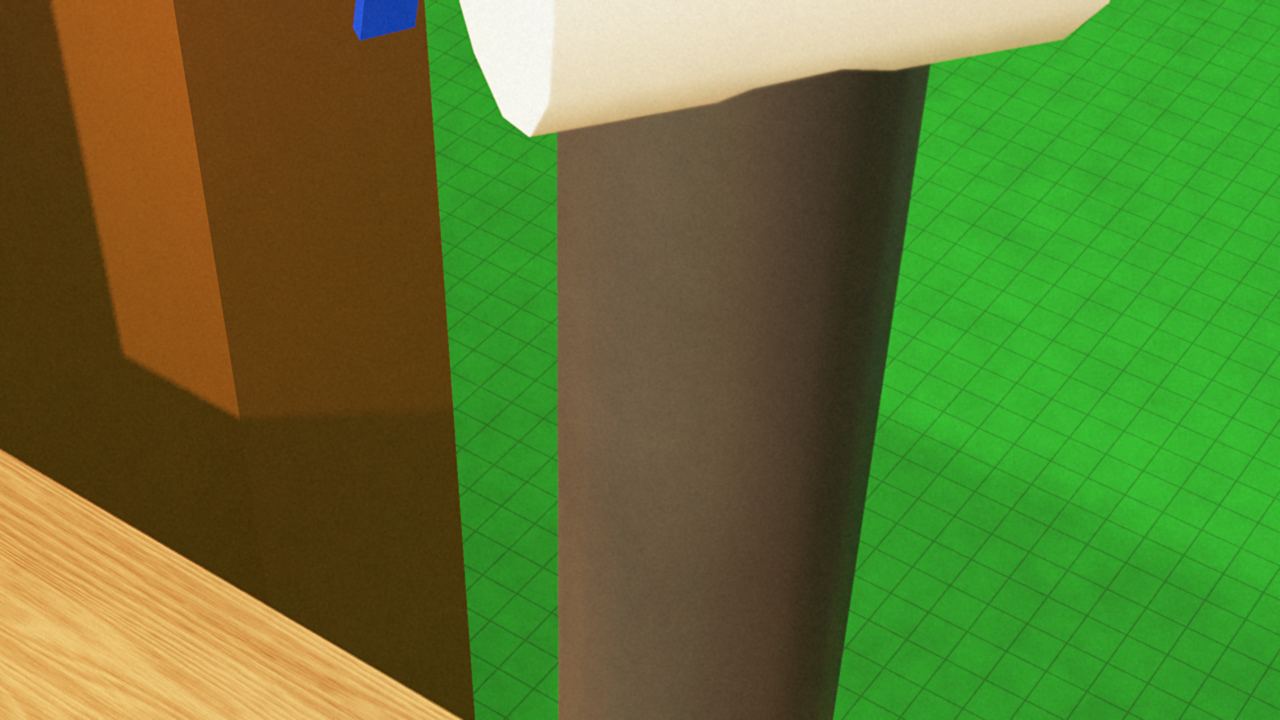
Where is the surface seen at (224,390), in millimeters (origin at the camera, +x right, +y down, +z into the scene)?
(-256, 19, 1373)

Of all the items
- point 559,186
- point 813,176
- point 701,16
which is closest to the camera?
point 701,16

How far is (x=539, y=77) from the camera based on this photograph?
0.366 metres

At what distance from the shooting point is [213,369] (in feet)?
4.482

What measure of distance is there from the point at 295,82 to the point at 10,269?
28.0cm

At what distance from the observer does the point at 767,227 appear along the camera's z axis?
1.350ft

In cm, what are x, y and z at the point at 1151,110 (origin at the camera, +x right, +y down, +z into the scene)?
(59.9, -29.2, 260.8)

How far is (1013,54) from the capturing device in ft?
8.829

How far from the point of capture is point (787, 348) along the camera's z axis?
43.6cm

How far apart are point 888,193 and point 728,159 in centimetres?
3.9

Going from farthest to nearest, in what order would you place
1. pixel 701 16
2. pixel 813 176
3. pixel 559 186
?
pixel 559 186 → pixel 813 176 → pixel 701 16

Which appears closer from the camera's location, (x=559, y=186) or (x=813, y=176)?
(x=813, y=176)

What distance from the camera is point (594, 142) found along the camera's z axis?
16.25 inches

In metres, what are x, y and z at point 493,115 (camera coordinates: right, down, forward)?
(-0.171, -0.285, 2.594)

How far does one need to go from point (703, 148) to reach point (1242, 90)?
2364mm

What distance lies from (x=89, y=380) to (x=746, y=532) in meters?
1.067

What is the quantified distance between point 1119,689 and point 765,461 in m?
1.582

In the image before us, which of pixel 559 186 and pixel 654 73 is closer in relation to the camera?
pixel 654 73

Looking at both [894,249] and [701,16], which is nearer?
[701,16]

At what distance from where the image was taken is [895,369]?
227.4 centimetres

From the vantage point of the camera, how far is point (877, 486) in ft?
7.055

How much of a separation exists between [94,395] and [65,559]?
0.387 m

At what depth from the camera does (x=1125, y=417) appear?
2.223m
